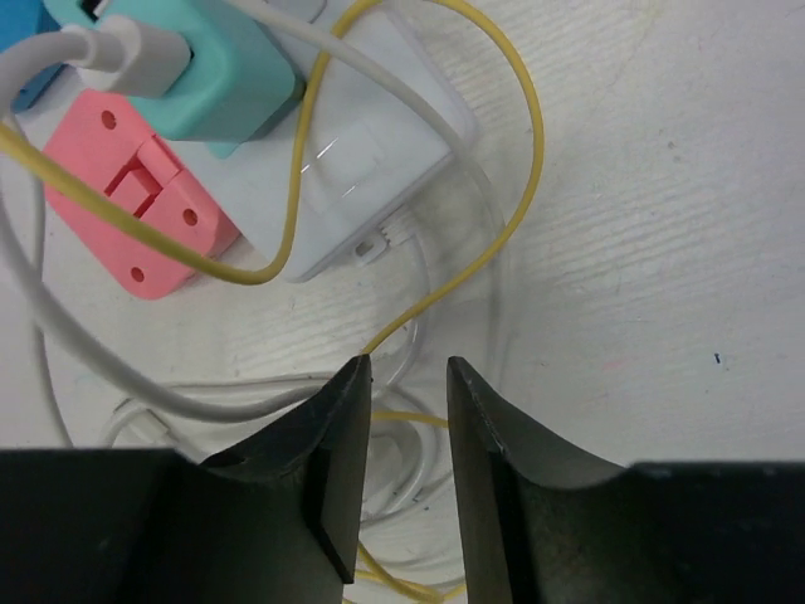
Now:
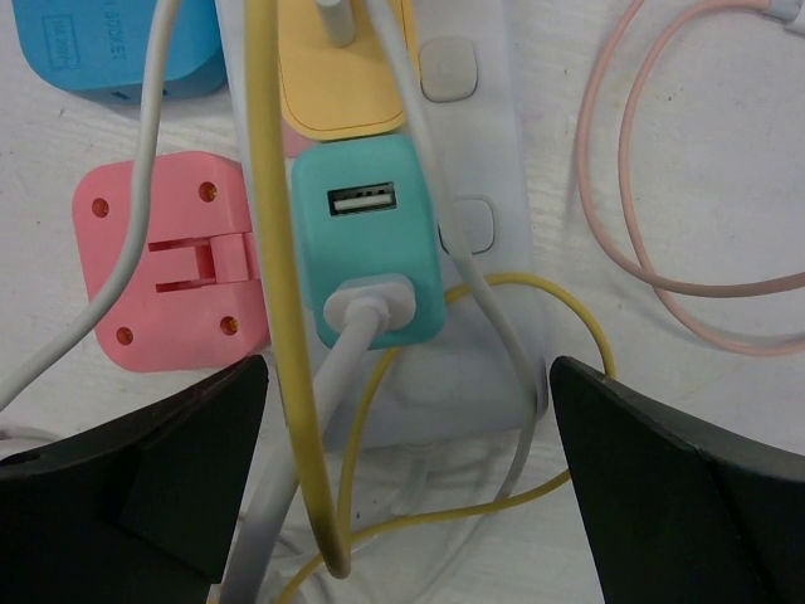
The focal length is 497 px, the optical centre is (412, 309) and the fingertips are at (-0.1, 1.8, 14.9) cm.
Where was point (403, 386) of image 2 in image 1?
[331, 174]
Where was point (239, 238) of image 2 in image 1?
[152, 142]
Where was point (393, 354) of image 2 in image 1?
[300, 150]
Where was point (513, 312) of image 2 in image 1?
[375, 47]
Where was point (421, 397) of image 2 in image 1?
[353, 175]
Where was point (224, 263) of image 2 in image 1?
[156, 169]
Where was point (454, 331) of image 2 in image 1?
[340, 99]
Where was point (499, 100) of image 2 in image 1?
out of view
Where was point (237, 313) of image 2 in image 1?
[190, 203]
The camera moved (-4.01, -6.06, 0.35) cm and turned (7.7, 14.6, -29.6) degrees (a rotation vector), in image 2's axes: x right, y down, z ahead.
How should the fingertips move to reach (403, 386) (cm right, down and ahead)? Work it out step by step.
In image 1: (331, 174)
Lens distortion: small
With the camera's turn undone = (331, 174) rotated by (-7.7, -14.6, 29.6) degrees = (268, 180)
Parallax in y = 180 - 386 = -206 px
Pixels from centre = 180 - 309 = -129 px
Depth = (focal length · move down - pixels from centre · move ahead) / parallax = (497 · (-6.06) - (-129) · 0.35) / (-206) = (-3011.82 - (-45.15)) / (-206) = -2966.67 / (-206) = 14.4 cm
Right of the camera = (x - centre x) · depth / focal length = (403 - 412) · 14.4 / 497 = -0.3 cm
Down from the camera = (y - centre y) · depth / focal length = (386 - 309) · 14.4 / 497 = 2.2 cm
From the fingertips = (right, down, depth) - fingertips = (-0.3, 2.2, 14.4) - (-0.1, 1.8, 14.9) = (-0.2, 0.4, -0.5) cm
If I closed now, would that point be between the fingertips? yes
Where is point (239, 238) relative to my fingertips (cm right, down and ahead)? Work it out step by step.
In image 1: (152, 142)
Lens distortion: small
With the camera's turn undone = (152, 142) rotated by (-7.7, -14.6, 29.6) degrees = (111, 43)
Parallax in y = 43 - 238 = -195 px
Pixels from centre = 43 - 309 = -266 px
Depth = (focal length · move down - pixels from centre · move ahead) / parallax = (497 · (-6.06) - (-266) · 0.35) / (-195) = (-3011.82 - (-93.1)) / (-195) = -2918.72 / (-195) = 15.0 cm
Right of the camera = (x - centre x) · depth / focal length = (239 - 412) · 15.0 / 497 = -5.2 cm
Down from the camera = (y - centre y) · depth / focal length = (238 - 309) · 15.0 / 497 = -2.1 cm
From the fingertips = (right, down, depth) - fingertips = (-5.2, -2.1, 15.0) - (-0.1, 1.8, 14.9) = (-5.1, -3.9, 0.1) cm
If I closed now, would that point be between the fingertips? no
